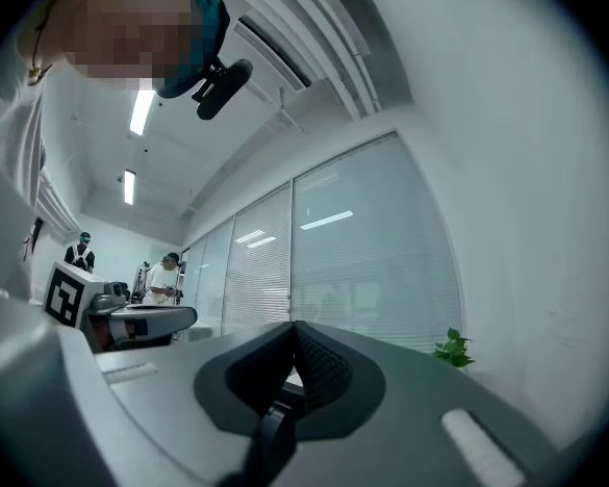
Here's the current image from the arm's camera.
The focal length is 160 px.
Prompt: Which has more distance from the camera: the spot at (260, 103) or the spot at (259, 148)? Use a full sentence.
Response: Comparing the spot at (260, 103) and the spot at (259, 148), the more distant object is the spot at (259, 148).

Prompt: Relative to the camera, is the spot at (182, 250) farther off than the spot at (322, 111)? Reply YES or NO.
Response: YES

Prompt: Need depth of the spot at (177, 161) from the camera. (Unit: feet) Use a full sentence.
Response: From the look of it, the spot at (177, 161) is 7 ft from the camera.

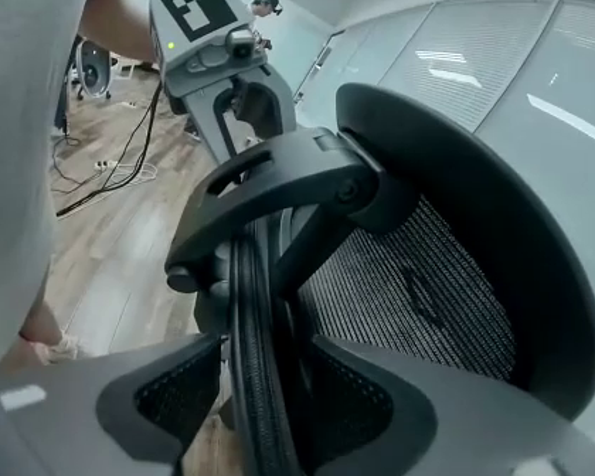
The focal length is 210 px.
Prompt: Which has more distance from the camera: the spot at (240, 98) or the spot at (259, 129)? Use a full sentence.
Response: Comparing the spot at (240, 98) and the spot at (259, 129), the more distant object is the spot at (259, 129).

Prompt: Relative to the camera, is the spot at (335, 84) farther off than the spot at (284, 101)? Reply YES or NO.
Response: YES

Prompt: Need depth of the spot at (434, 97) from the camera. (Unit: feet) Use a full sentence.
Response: From the look of it, the spot at (434, 97) is 3 ft from the camera.

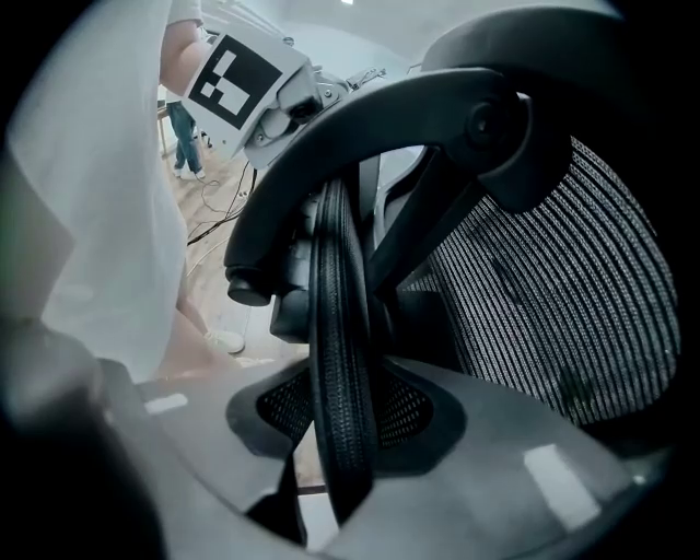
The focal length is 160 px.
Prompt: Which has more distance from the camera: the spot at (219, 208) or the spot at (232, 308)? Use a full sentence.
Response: Comparing the spot at (219, 208) and the spot at (232, 308), the more distant object is the spot at (219, 208).

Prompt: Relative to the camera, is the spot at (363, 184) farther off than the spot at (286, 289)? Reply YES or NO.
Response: YES

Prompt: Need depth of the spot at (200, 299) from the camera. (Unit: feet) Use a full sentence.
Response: From the look of it, the spot at (200, 299) is 3 ft from the camera.

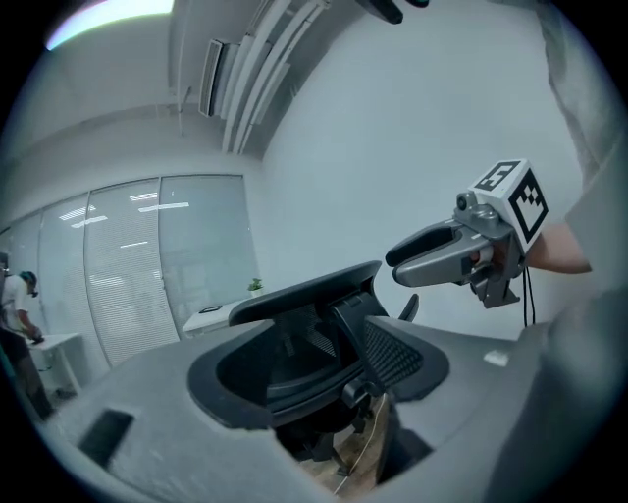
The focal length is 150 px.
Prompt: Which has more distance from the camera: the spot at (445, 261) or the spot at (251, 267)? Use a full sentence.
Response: Comparing the spot at (445, 261) and the spot at (251, 267), the more distant object is the spot at (251, 267).

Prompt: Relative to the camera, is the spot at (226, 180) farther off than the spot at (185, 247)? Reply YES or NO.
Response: YES

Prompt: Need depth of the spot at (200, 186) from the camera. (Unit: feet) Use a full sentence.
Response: From the look of it, the spot at (200, 186) is 5 ft from the camera.

